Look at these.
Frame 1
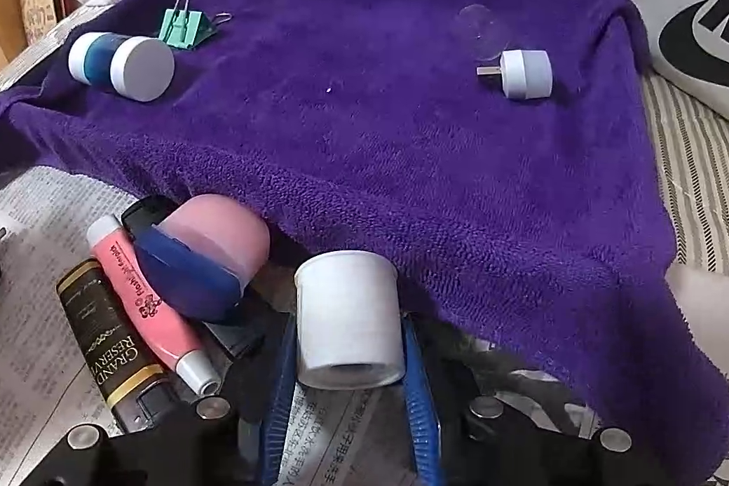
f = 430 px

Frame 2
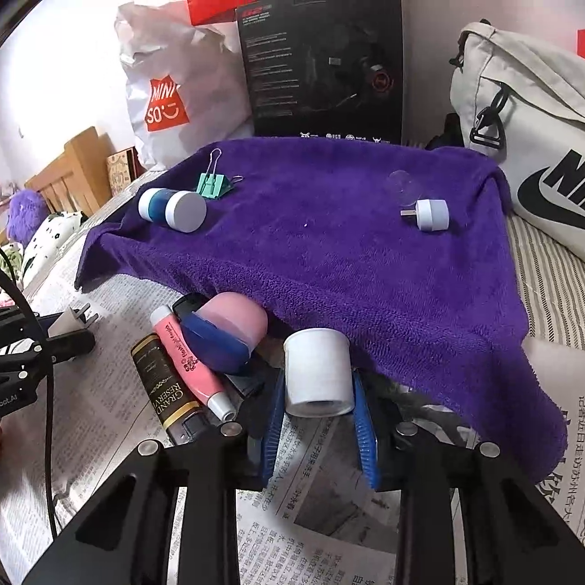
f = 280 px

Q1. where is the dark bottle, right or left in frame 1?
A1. Left

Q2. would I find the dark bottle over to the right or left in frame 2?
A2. Left

